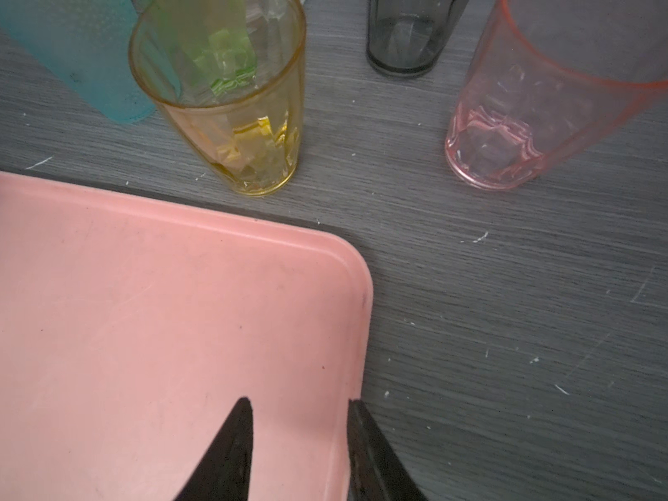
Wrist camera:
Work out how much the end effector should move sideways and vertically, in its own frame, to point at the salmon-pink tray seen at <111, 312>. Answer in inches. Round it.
left by 5 / down by 1
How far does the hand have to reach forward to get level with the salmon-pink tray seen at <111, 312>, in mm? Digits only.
89
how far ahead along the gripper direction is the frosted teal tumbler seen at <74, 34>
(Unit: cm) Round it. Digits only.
14
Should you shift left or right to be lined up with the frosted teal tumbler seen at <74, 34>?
left
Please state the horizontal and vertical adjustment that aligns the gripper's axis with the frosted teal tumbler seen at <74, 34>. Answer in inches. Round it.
left by 5 / up by 5
